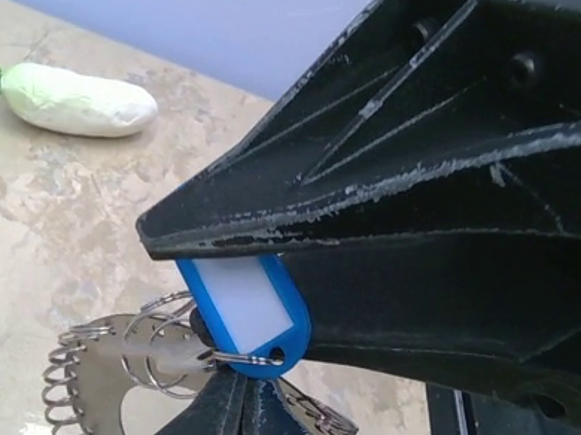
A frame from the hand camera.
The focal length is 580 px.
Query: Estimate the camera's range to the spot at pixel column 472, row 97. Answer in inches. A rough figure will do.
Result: Maybe 5 in.
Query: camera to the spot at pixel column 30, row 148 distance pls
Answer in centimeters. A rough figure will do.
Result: It's 49 cm away.
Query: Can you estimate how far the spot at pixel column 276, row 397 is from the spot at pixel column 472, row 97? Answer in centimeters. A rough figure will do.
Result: About 7 cm, straight-line.
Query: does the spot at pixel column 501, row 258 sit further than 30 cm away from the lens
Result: no
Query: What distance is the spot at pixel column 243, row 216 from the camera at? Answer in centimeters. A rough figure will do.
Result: 11 cm, roughly.
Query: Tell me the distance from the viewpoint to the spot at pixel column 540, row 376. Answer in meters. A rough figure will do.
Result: The camera is 0.11 m from the spot at pixel column 540, row 376.
